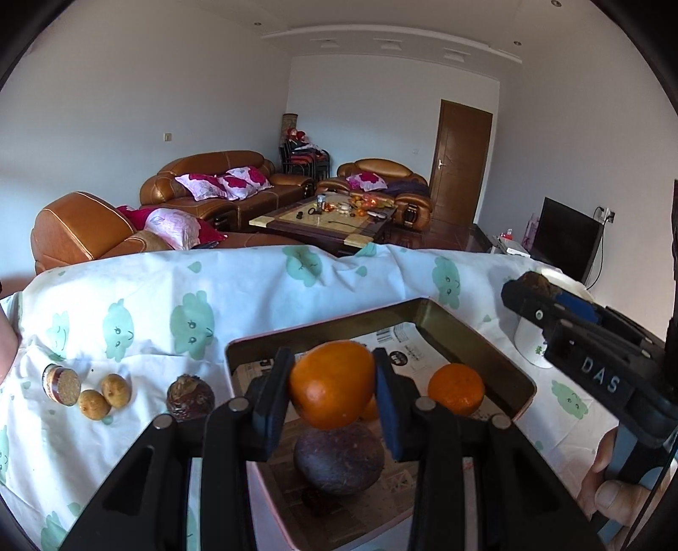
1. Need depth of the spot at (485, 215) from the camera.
About 3.522 metres
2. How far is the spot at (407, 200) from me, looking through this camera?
About 3.050 metres
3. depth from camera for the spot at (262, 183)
About 2.796 metres
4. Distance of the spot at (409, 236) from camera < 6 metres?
Yes
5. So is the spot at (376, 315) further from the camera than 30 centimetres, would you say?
No
